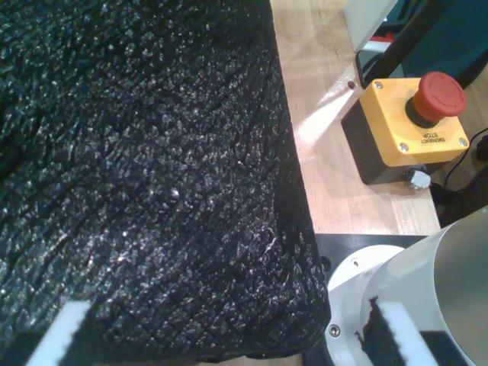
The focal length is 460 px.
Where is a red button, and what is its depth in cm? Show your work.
Position in the image: (439, 98)
Endpoints: (419, 85), (460, 112)
Size in pixels = sqrt((460 - 419)^2 + (112 - 85)^2) = 49 px
Physical size: about 3.5 cm
Distance = focal length * physical size / size in pixels = 460 * 3.5 / 49 = 32.9 cm
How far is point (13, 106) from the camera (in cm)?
24.8
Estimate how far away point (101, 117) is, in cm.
25.8
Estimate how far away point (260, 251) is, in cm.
24.5
